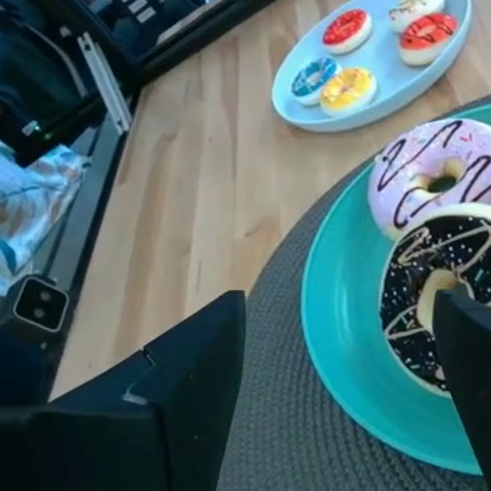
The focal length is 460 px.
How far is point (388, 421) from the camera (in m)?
0.199
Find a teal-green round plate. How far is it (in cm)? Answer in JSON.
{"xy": [349, 380], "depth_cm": 22.3}
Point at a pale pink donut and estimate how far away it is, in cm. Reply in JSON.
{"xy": [440, 165], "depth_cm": 25.4}
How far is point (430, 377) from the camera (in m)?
0.192
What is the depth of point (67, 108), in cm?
77.7
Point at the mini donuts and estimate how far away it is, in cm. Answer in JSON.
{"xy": [348, 28], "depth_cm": 43.0}
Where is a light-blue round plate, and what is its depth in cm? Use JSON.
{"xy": [392, 74], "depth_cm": 37.4}
